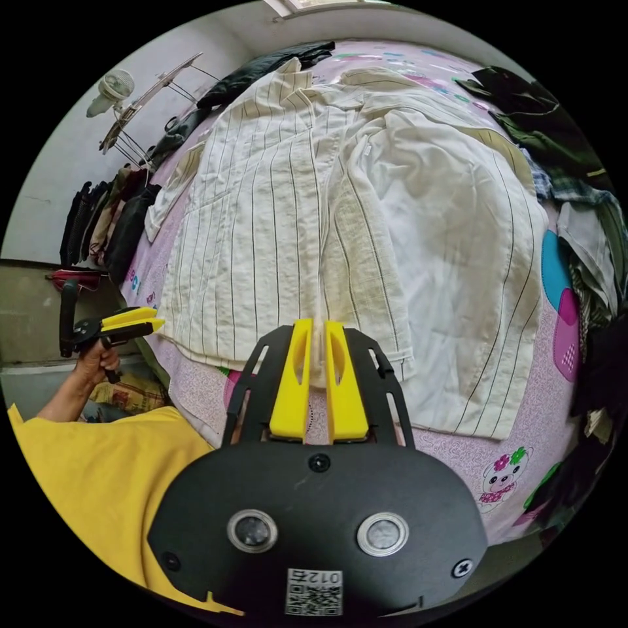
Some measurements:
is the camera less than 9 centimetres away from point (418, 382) Nope
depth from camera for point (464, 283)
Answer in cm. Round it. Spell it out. Thirteen centimetres
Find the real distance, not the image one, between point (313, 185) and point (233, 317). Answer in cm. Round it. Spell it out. Seventeen centimetres
